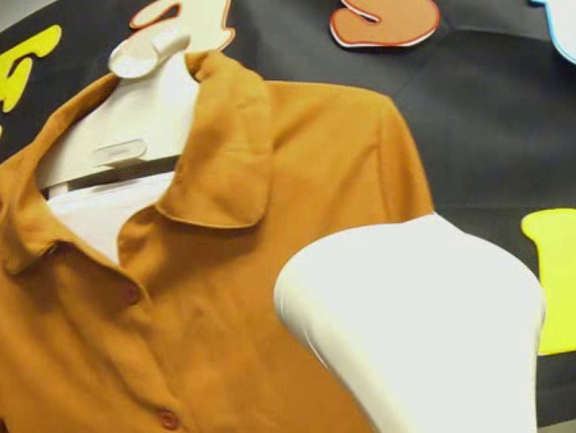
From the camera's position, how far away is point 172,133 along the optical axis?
0.991 feet

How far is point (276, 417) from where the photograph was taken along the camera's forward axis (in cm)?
25.2

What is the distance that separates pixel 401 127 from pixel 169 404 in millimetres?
266

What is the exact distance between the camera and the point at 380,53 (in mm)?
755

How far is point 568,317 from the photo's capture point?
2.245ft

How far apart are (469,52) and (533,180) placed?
1.046ft

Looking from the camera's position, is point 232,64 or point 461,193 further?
point 461,193

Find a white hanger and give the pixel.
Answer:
[129, 132]

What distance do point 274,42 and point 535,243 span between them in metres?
0.664

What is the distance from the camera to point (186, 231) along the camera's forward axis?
272mm

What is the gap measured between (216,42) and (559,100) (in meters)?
0.672

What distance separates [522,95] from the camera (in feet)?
2.370

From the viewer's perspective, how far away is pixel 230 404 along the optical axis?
258 millimetres

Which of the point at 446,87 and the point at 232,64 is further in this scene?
the point at 446,87

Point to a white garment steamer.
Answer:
(438, 379)

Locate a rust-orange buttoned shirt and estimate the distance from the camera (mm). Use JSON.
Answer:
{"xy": [162, 379], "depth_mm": 264}

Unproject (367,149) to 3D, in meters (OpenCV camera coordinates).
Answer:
(0.049, -0.051, 0.285)

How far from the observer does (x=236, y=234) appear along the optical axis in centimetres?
27.4

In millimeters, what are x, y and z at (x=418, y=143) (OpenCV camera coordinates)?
(218, -152, 738)
